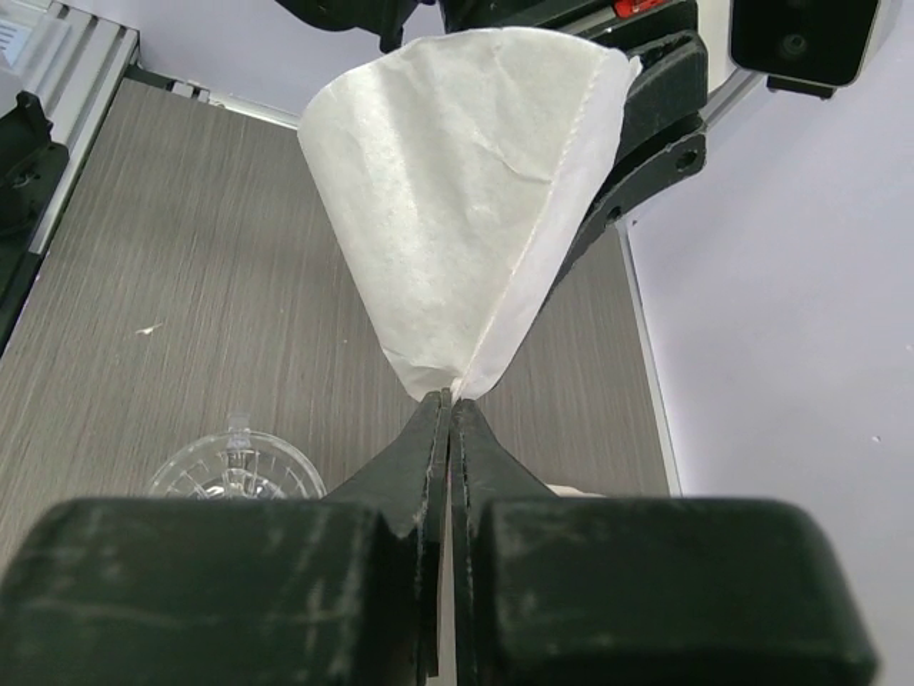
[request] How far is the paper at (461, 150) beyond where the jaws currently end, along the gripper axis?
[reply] 51 millimeters.
